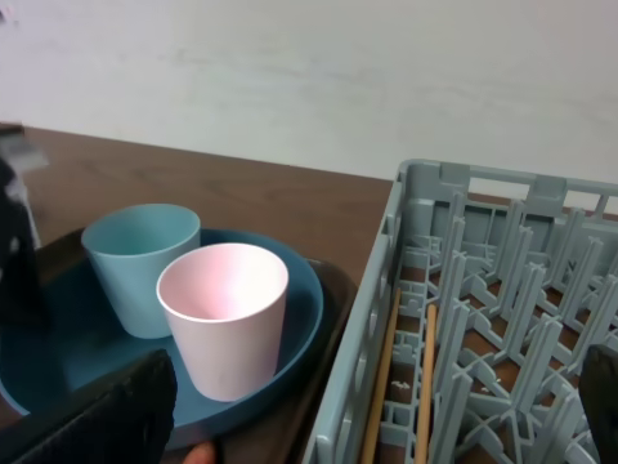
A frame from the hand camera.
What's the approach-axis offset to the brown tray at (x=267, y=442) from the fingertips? Approx. 4.1 inches.
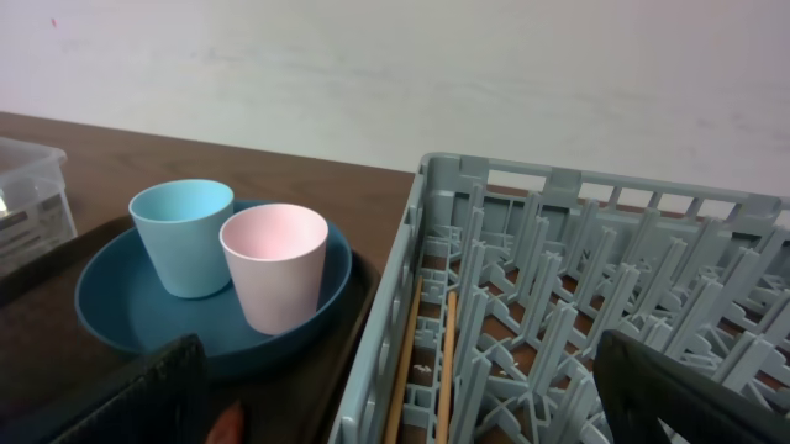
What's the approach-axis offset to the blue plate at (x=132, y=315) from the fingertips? Approx. 7.1 inches.
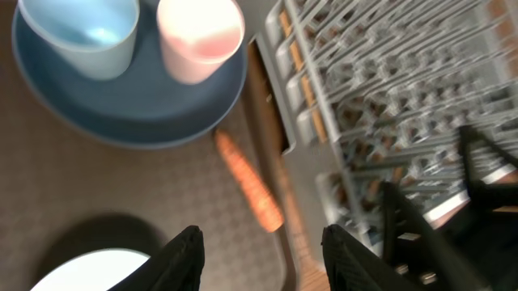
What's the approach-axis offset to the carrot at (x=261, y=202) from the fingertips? Approx. 6.6 inches.
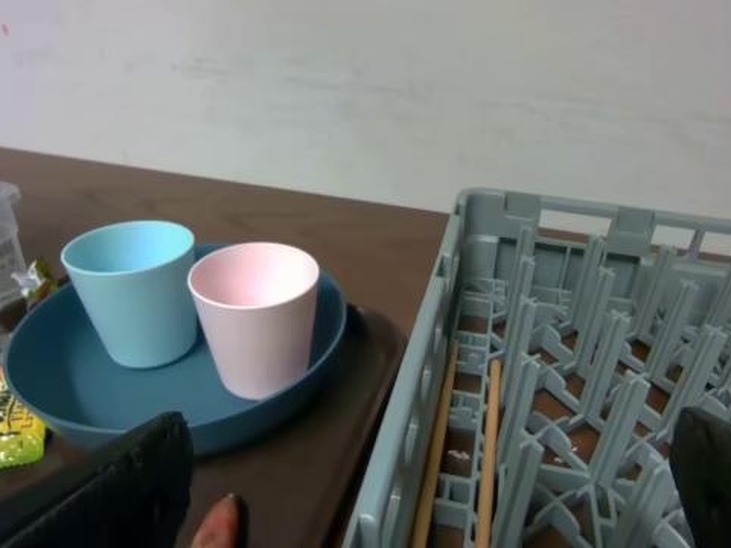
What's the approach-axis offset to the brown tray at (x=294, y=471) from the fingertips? Approx. 5.3 inches.
